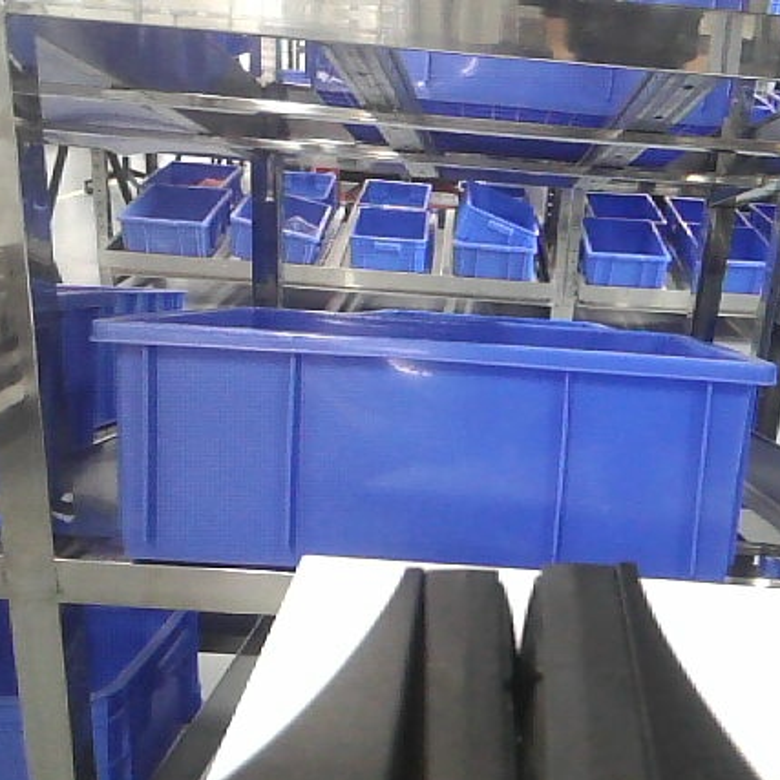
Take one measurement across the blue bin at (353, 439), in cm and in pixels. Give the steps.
True span ≈ 43.6 cm
Edge pixels: (120, 433), (748, 451)
Span in pixels = √((748 - 120)² + (451 - 433)²) = 628 px
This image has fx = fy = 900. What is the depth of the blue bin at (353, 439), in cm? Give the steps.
Distance from the camera = focal length · true span / span in pixels = 900 · 43.6 / 628 = 62.5 cm
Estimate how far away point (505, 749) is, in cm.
8.4
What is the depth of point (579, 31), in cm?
53.8
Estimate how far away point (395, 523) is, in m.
0.631
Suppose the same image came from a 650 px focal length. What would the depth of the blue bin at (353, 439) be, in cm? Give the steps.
Distance from the camera = focal length · true span / span in pixels = 650 · 43.6 / 628 = 45.1 cm
